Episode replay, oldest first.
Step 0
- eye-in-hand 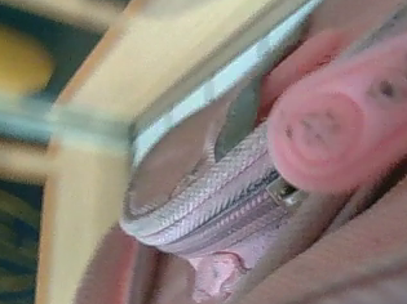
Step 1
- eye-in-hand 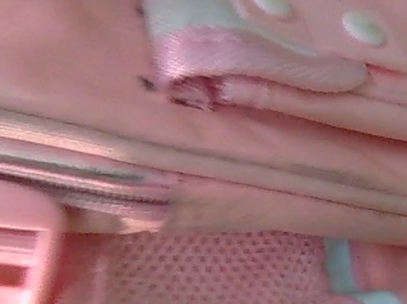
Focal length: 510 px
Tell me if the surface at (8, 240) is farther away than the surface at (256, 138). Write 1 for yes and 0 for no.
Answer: 0
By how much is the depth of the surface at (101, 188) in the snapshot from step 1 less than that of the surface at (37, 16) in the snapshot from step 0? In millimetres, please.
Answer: 467
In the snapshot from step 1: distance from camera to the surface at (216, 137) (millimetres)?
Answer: 114
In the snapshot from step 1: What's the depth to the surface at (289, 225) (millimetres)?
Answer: 131
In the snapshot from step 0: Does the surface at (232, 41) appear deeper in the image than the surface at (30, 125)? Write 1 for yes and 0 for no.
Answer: 0
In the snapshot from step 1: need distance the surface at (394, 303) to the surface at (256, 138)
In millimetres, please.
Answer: 62
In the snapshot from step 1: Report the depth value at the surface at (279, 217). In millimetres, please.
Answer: 127
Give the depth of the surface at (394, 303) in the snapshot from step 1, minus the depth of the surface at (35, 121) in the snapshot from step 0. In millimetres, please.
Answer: -628
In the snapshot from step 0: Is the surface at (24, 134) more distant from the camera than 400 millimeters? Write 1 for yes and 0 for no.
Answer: 1
